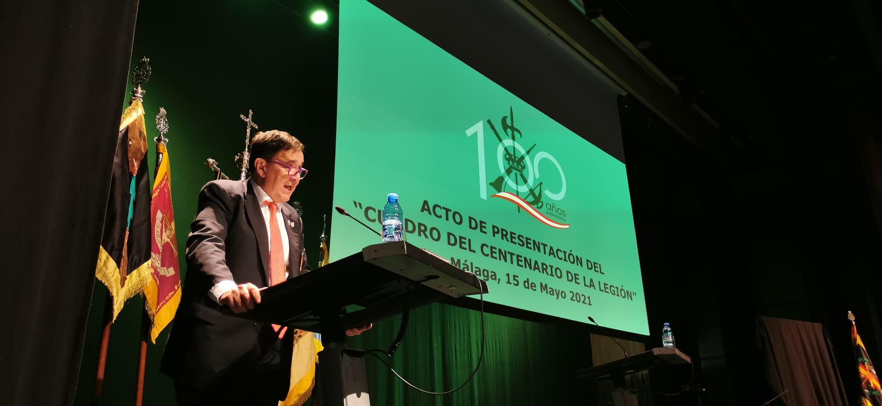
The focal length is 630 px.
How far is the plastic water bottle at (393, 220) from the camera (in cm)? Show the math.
Edge pixels: (392, 193), (392, 241)
Real span ≈ 14.6 cm
Span in pixels = 241 − 193 = 48 px
Depth = focal length × real span / span in pixels = 630 × 14.6 / 48 = 191.6 cm
